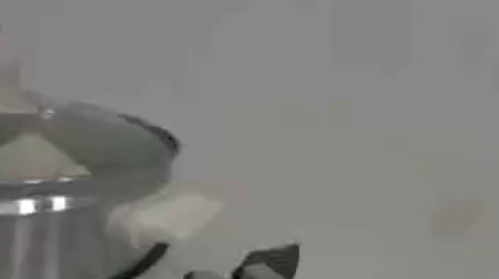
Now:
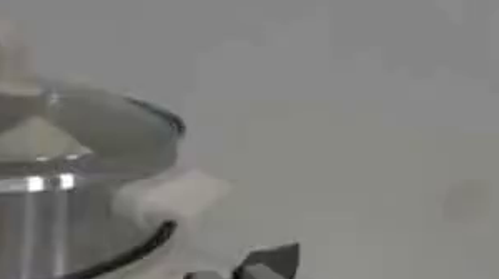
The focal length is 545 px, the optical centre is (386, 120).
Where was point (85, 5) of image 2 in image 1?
[79, 19]
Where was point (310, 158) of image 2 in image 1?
[303, 174]
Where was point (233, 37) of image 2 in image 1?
[227, 52]
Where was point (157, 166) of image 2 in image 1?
[150, 187]
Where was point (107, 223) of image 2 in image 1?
[99, 244]
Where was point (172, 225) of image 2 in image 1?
[164, 245]
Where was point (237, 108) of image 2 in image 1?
[230, 123]
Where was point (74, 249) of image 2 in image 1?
[65, 272]
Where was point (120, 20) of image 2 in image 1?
[114, 35]
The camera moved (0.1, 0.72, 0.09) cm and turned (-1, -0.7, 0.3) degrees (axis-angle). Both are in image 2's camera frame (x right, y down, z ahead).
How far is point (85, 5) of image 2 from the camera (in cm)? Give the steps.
Same point in image 1: (79, 19)
Lens distortion: small
Without the rotation = (79, 19) rotated by (1, 0.7, -0.3) degrees = (86, 11)
Shift in y = 11 - 5 = 6 px, too small to triangulate
Depth by eye ≈ 65.1 cm
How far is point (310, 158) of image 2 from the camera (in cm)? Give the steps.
Same point in image 1: (303, 174)
Lens distortion: small
Without the rotation = (303, 174) rotated by (1, 0.7, -0.3) degrees = (310, 165)
Shift in y = 165 - 158 = 7 px, too small to triangulate
Depth by eye ≈ 64.9 cm
